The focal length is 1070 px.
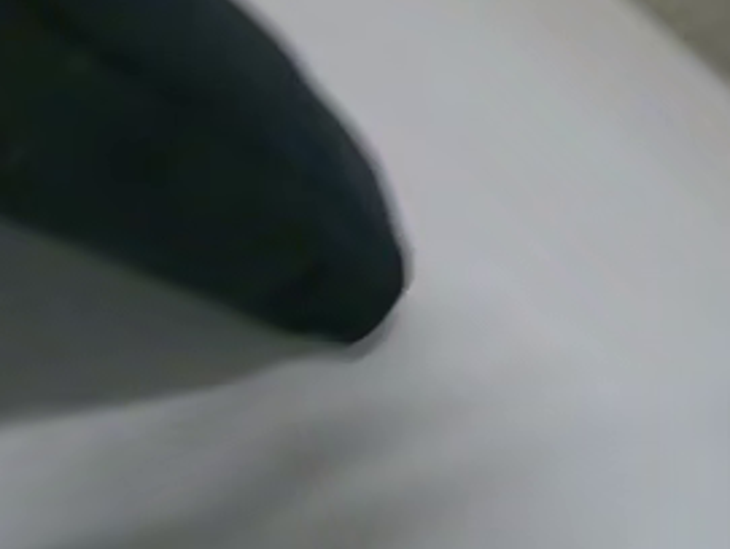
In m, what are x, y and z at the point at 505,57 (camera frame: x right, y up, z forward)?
(0.070, 0.110, 0.535)

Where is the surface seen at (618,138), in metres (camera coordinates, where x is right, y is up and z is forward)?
(0.124, 0.068, 0.527)

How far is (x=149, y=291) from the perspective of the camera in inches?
11.41

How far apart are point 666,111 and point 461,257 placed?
266 mm

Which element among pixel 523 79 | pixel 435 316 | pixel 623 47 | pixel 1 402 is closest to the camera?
pixel 1 402

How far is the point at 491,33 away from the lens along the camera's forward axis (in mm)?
554

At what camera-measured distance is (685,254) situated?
0.47 metres

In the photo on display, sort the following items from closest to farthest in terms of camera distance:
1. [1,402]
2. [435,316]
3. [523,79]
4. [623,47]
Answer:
[1,402] → [435,316] → [523,79] → [623,47]

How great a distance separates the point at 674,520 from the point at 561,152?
0.20 metres

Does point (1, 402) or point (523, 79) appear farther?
point (523, 79)

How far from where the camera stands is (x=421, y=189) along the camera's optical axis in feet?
1.30

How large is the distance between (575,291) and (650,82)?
0.877ft

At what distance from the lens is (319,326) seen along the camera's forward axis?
30.0 cm

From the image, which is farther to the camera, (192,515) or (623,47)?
(623,47)

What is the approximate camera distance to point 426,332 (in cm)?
33.5

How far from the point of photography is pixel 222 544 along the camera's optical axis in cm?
24.3

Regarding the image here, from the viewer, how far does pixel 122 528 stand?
9.20 inches

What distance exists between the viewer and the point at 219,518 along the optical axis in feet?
0.81

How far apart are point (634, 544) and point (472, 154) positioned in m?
0.18

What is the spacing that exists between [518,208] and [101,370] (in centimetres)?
20.9

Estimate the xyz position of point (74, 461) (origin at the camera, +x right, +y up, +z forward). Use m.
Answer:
(-0.066, -0.042, 0.240)

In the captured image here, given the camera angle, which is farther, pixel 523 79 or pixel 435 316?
pixel 523 79

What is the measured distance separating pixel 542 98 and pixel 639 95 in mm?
94
